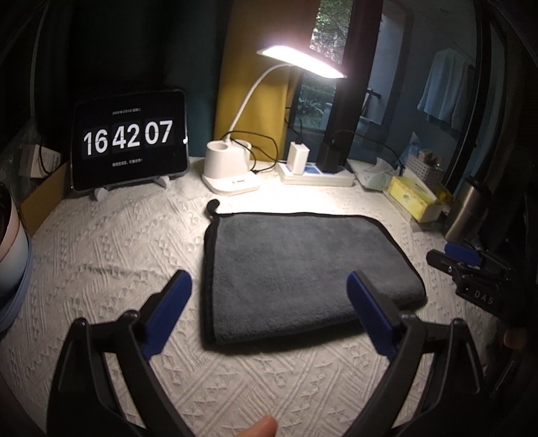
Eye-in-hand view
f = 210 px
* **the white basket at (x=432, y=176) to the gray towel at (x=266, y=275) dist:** 22 inches
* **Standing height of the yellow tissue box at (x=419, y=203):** 3 inches
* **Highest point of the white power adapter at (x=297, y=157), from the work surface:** 3 inches
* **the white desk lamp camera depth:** 15 inches
